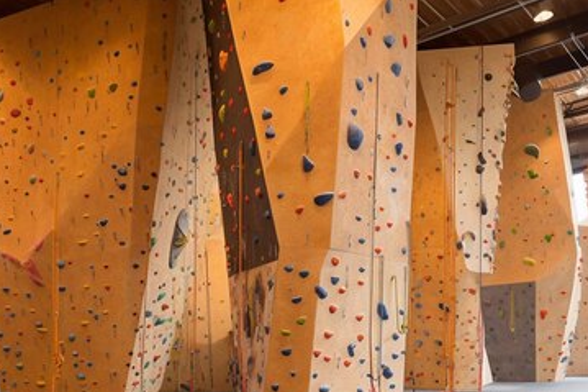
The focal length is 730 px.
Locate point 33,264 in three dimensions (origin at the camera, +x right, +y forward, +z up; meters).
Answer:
(-3.13, 8.56, -0.83)

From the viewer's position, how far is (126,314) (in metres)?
8.07

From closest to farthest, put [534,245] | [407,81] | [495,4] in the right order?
[407,81], [495,4], [534,245]

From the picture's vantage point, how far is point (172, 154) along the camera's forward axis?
8420 millimetres

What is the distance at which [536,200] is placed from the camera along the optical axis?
12.8m

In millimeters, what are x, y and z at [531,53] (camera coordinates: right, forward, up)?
(3803, 11869, 2300)

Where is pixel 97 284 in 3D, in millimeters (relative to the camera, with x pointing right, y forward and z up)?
(-2234, 8166, -1004)

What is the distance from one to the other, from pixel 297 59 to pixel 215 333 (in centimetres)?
526

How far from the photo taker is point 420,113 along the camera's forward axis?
34.4 ft

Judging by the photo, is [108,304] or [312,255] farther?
[108,304]

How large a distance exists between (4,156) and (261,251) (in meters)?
4.35

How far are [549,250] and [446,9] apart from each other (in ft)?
15.5

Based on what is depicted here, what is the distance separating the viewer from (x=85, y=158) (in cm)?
832

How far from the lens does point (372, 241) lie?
6498mm

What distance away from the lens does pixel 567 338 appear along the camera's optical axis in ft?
41.8

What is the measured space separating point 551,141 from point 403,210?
6818 mm

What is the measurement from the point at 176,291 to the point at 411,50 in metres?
3.98

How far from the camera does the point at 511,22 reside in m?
11.1

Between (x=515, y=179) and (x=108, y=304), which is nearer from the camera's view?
(x=108, y=304)

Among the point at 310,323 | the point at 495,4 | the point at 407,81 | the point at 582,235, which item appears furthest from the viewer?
the point at 582,235

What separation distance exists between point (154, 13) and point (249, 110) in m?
2.52

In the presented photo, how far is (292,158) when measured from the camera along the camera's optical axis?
616cm

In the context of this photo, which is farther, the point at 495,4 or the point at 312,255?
the point at 495,4
